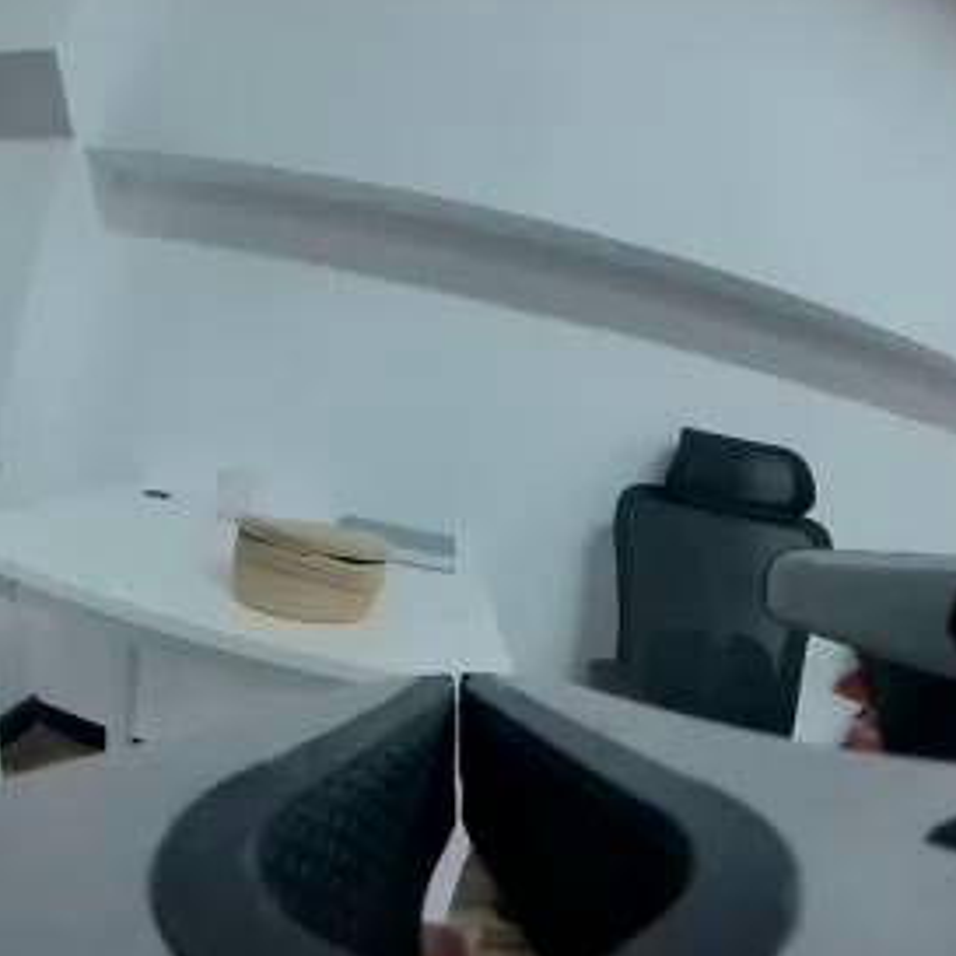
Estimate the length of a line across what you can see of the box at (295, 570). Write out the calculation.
Actual span: about 19.3 cm
Edge pixels: (235, 564), (382, 579)
Apparent span = sqrt((382 - 235)^2 + (579 - 564)^2) = 148 px
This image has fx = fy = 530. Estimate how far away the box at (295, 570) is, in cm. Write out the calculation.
Distance = focal length * actual span / apparent span = 530 * 19.3 / 148 = 69.1 cm
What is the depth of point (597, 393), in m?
1.194
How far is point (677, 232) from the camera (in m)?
1.048
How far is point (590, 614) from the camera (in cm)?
117.7
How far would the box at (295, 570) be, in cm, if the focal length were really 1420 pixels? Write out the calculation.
Distance = focal length * actual span / apparent span = 1420 * 19.3 / 148 = 185.2 cm
